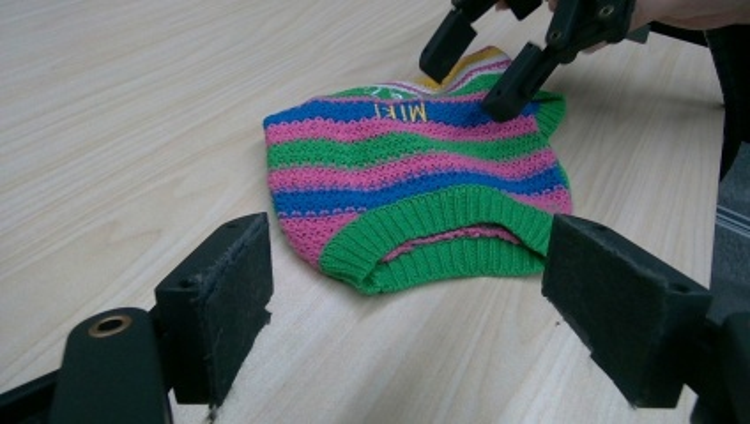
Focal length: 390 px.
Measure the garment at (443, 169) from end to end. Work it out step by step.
Real size ≈ 15.9 cm
Opposite edges: (271, 191), (555, 155)
Apparent size = √((555 − 271)² + (191 − 155)²) = 286 px
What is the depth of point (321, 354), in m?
0.15
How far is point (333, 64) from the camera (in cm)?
30.3
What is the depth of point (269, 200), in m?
0.21
